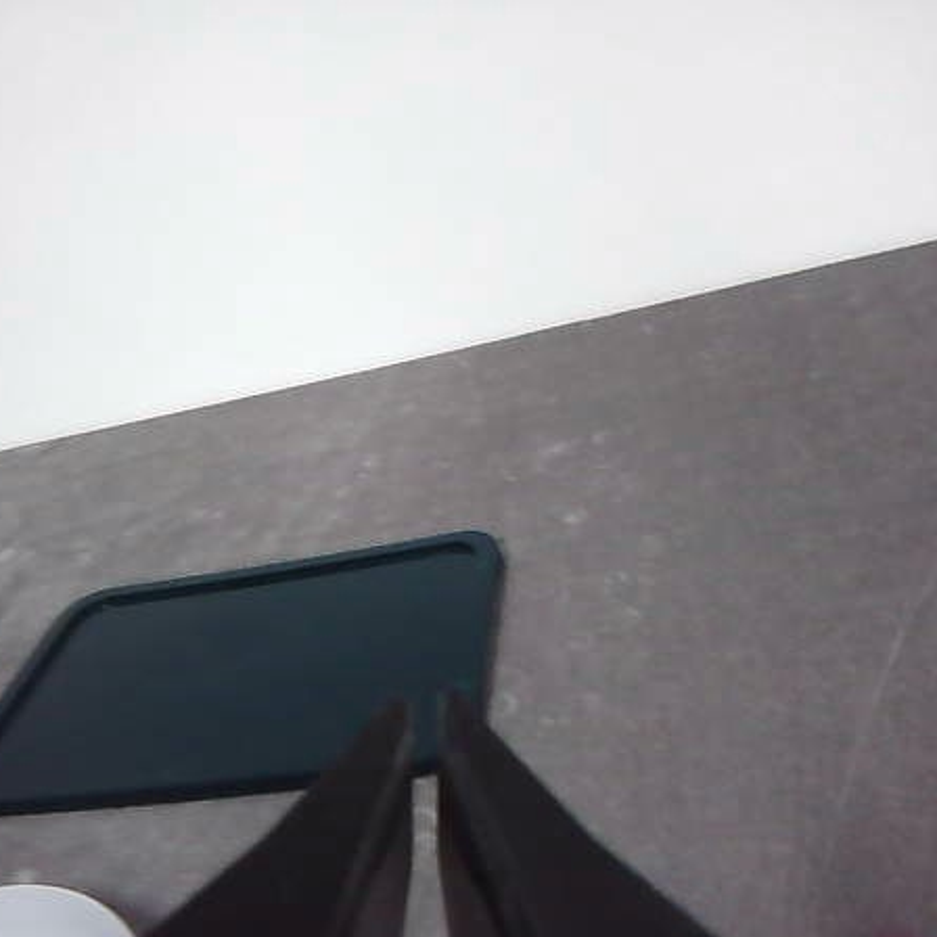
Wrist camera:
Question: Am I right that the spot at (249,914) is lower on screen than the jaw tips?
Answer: Yes.

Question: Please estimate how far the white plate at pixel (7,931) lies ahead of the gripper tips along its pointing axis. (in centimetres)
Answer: Still 17.4 centimetres.

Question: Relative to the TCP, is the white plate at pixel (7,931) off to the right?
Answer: no

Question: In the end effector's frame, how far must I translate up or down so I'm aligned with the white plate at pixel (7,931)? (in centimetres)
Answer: It's 21.4 centimetres down.

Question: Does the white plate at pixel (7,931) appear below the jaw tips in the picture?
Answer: Yes.

